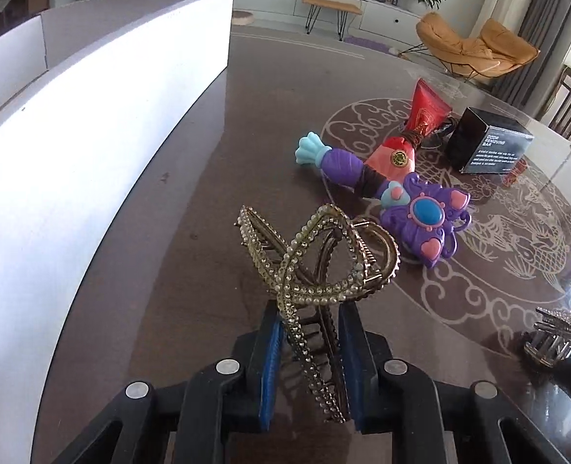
depth of point (x=124, y=279) Answer: 0.159 meters.
Where in the image do you see the black box, and how far from the camera (in meters)? Answer: (x=491, y=141), 0.237 meters
Distance from point (x=525, y=225) to point (x=169, y=66)? Answer: 0.364 meters.
How far into the scene is the white box at (x=70, y=149), counting from the camera? Answer: 0.119 meters.
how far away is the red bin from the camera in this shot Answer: I'd need a view that shows the red bin, and this one doesn't.
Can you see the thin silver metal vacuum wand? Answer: No.
